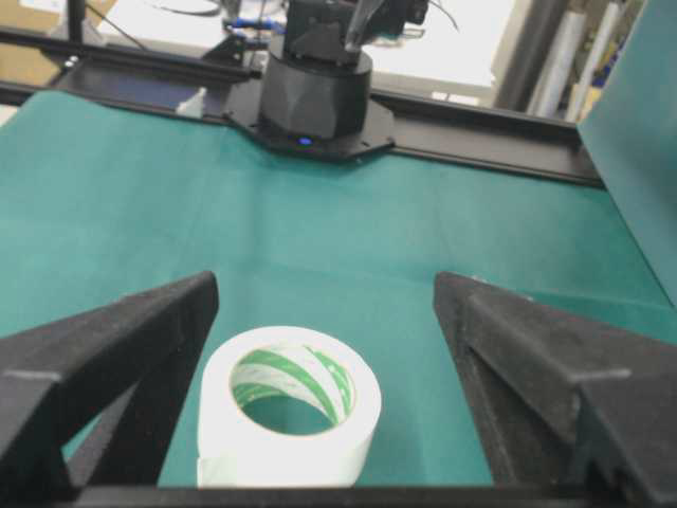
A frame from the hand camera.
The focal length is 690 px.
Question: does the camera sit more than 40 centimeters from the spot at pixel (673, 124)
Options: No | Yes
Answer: Yes

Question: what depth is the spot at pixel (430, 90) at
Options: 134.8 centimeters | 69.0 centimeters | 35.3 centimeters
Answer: 134.8 centimeters

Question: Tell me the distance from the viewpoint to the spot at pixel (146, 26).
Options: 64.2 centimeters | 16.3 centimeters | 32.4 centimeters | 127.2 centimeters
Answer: 127.2 centimeters

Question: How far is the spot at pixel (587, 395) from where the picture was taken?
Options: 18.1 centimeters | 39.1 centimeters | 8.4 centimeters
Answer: 8.4 centimeters

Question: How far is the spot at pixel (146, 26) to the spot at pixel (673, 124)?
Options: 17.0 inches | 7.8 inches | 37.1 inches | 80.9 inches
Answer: 37.1 inches

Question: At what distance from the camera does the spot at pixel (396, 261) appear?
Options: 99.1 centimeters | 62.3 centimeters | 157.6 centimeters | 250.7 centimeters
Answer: 62.3 centimeters

